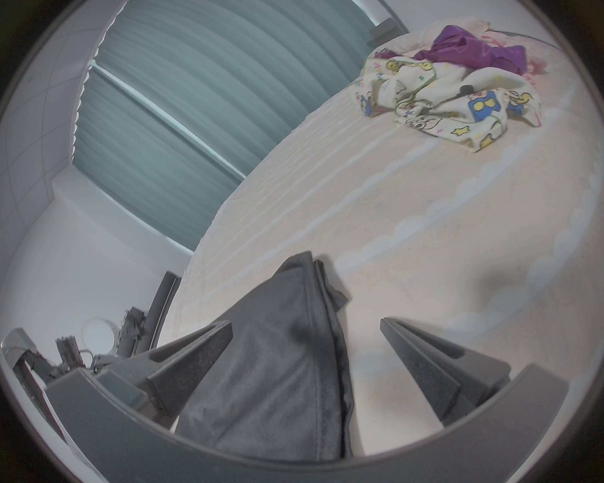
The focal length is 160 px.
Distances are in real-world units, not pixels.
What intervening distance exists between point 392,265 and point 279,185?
0.351 meters

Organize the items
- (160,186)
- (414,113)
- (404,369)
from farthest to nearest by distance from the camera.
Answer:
(160,186) → (414,113) → (404,369)

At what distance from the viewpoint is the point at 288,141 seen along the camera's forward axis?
0.748 metres

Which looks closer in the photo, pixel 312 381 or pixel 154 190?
pixel 312 381

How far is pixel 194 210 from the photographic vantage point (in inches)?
67.56

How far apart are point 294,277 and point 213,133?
63.49 inches

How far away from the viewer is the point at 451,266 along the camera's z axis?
7.7 centimetres

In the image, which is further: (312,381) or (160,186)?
(160,186)

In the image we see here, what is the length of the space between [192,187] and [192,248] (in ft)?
3.489

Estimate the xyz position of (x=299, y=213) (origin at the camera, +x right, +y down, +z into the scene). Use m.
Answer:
(-0.003, -0.043, 0.242)

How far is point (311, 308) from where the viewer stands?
0.114 meters

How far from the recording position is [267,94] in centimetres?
99.1

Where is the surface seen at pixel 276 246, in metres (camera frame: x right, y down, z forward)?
(-0.036, 0.007, 0.236)

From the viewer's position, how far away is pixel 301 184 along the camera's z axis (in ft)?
0.983

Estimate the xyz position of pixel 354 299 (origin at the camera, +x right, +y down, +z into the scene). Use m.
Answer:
(0.039, 0.043, 0.114)

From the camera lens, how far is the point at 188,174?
1403mm

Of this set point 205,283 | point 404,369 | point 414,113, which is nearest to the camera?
point 404,369

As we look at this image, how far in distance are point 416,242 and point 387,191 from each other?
6.4cm

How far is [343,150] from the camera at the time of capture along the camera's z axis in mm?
256

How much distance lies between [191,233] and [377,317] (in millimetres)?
2447

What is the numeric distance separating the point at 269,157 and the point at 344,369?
1.031m

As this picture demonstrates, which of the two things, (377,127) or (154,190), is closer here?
(377,127)

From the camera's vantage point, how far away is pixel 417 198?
0.380 ft
